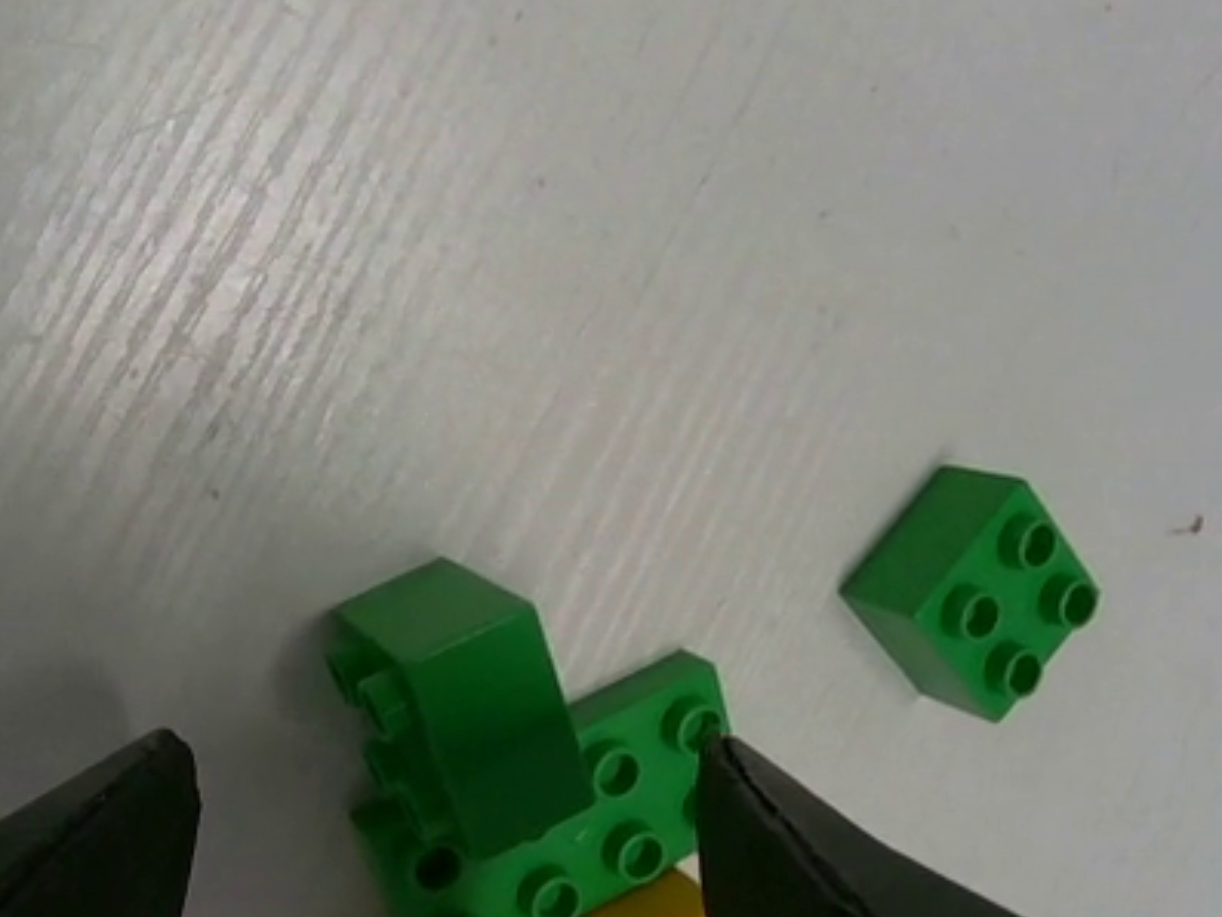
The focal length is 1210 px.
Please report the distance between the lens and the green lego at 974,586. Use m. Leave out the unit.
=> 0.201
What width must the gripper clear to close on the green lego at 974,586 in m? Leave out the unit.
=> 0.036
